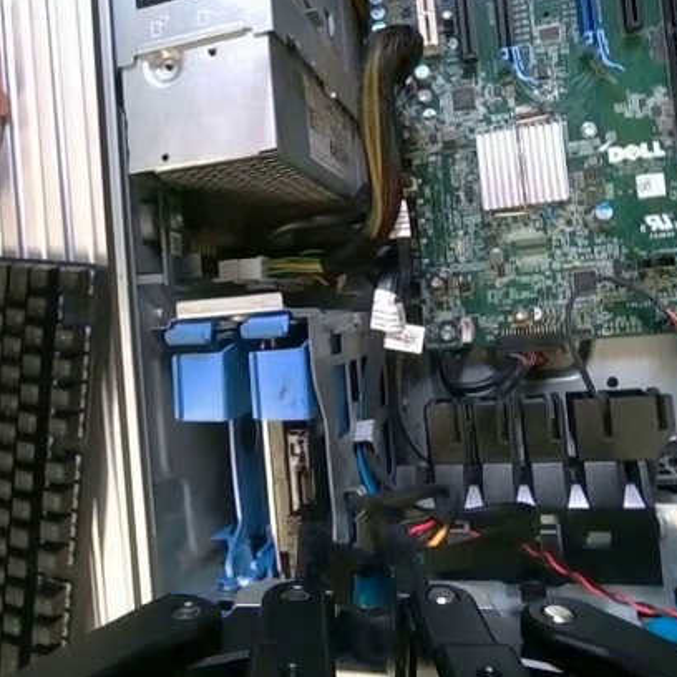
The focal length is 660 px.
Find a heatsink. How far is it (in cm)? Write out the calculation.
Position in the image: (523, 168)
Endpoints: (479, 169), (565, 160)
Apparent size = √((565 - 479)² + (169 - 160)²) = 86 px
Actual size ≈ 4.2 cm
Depth = focal length × actual size / apparent size = 660 × 4.2 / 86 = 32.2 cm
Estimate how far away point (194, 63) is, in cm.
24.3
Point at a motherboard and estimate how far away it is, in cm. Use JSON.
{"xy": [619, 98], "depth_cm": 32.7}
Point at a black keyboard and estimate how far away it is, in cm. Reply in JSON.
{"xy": [14, 384], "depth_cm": 42.9}
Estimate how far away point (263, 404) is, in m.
0.241
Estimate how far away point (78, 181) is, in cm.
45.7
